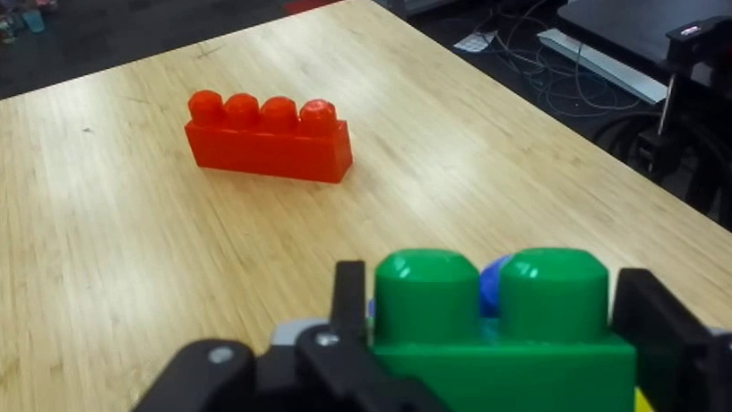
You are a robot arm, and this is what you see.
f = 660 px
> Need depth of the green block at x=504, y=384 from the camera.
14.8 cm
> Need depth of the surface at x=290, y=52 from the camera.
70.6 cm
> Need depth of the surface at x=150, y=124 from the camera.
61.7 cm
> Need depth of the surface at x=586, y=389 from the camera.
14.7 cm
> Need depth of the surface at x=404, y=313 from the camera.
15.3 cm
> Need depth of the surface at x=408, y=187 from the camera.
49.4 cm
